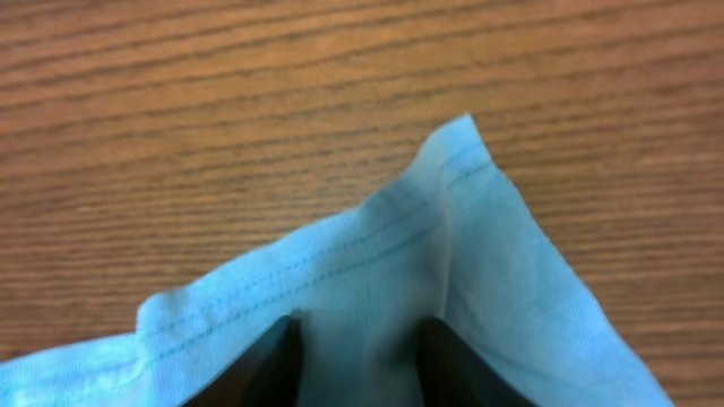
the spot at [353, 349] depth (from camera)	10.1 cm
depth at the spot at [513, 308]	10.1 cm
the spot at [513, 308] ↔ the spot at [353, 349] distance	4.5 cm
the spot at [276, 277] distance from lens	10.6 cm
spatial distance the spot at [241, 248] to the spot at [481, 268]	7.1 cm
